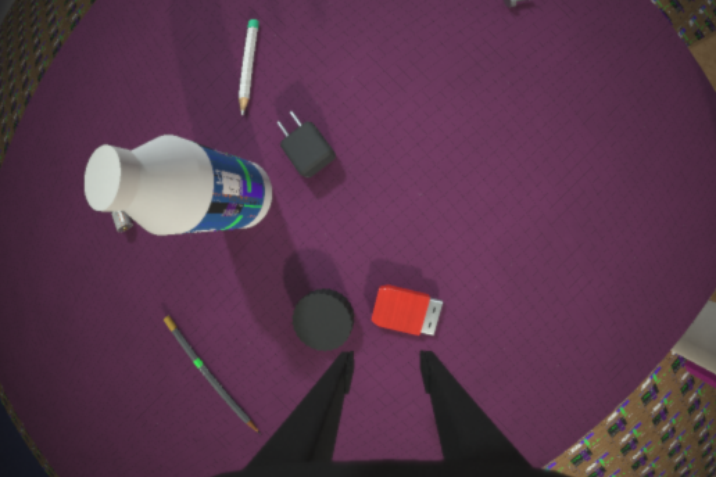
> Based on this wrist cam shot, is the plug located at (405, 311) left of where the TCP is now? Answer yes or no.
No
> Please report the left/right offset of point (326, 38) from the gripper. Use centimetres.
5.2 cm left
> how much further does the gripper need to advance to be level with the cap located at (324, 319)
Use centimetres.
About 10.1 cm
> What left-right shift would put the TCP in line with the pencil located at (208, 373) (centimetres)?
17.0 cm left
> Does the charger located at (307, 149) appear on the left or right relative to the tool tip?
Left
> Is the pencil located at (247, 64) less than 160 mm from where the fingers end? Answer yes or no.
No
